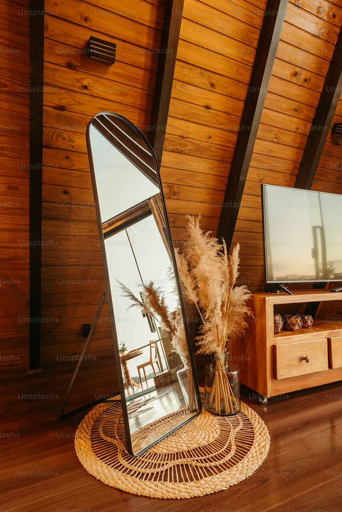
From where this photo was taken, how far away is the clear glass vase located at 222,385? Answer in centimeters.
Around 199.9 cm
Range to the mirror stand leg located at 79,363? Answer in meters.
Around 1.926 m
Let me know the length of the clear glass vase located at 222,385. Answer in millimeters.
Around 349 mm
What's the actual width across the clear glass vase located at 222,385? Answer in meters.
Around 0.197 m
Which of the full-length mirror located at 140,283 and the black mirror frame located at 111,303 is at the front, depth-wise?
The black mirror frame
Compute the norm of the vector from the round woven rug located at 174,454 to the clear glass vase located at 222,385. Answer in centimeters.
Around 46.1 cm
